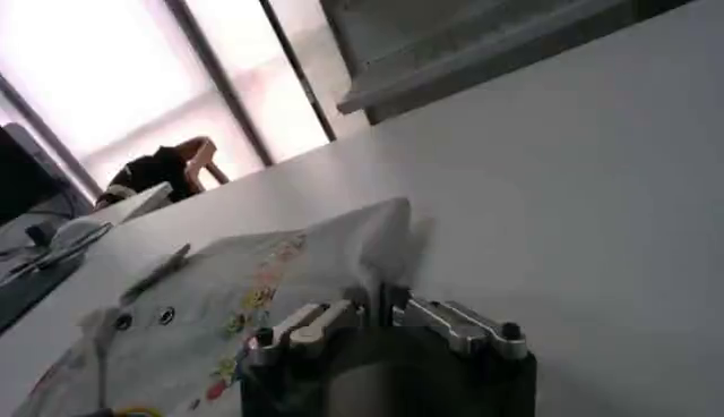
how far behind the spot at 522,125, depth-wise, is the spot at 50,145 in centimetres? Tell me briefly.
The spot at 50,145 is farther by 186.6 cm.
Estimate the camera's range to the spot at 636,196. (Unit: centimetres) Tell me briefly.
About 21.0 cm from the camera.
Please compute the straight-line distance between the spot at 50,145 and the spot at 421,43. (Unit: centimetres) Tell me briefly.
~228.2 cm
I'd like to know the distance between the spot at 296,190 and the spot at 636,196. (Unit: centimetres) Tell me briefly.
~35.1 cm
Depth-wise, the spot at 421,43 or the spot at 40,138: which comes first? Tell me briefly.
The spot at 421,43, I think.
